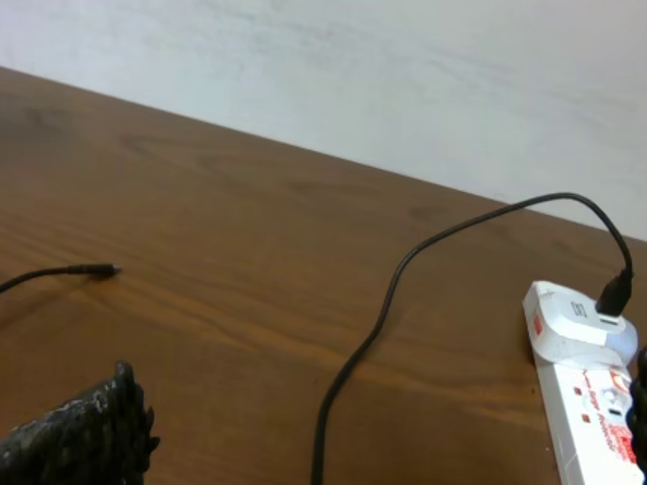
Between pixel (165, 437) and pixel (50, 14), what's the distance, in cm?
57.0 centimeters
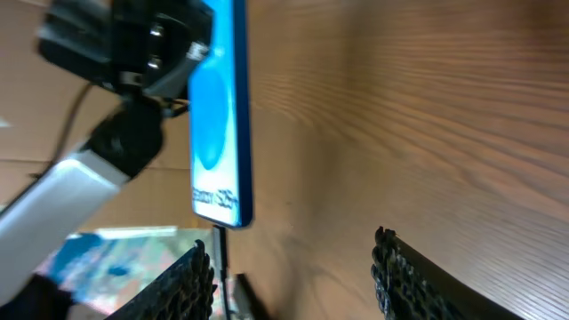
Between pixel (123, 111) and pixel (316, 170), what's the distance, in cm?
28.5 centimeters
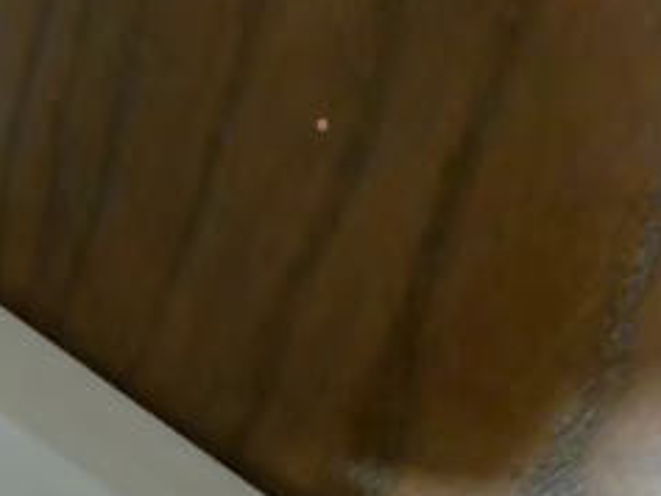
Between pixel (595, 399) and pixel (18, 190), what's the distance, in cm?
7.2 centimeters
